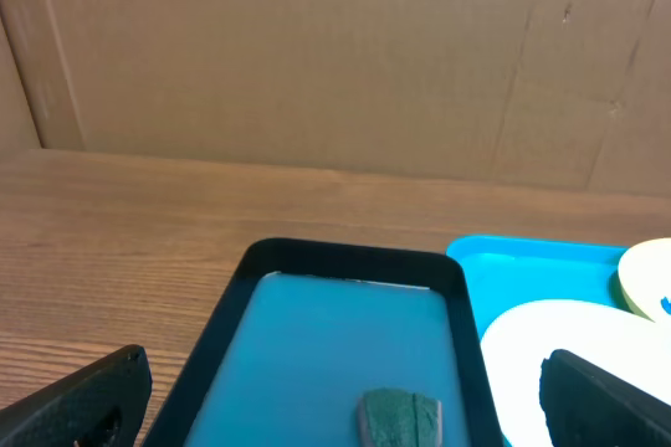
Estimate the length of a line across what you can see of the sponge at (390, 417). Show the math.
Real size ~ 4.8 cm
Endpoints: (358, 417), (440, 417)
Size in pixels = 440 - 358 = 82 px
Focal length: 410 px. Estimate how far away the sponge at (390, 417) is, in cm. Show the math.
Distance = focal length * real size / size in pixels = 410 * 4.8 / 82 = 24.0 cm
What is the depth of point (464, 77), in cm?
54.7
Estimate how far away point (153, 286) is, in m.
0.36
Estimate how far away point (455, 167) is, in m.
0.61
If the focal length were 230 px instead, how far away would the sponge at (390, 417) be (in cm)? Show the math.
Distance = focal length * real size / size in pixels = 230 * 4.8 / 82 = 13.5 cm
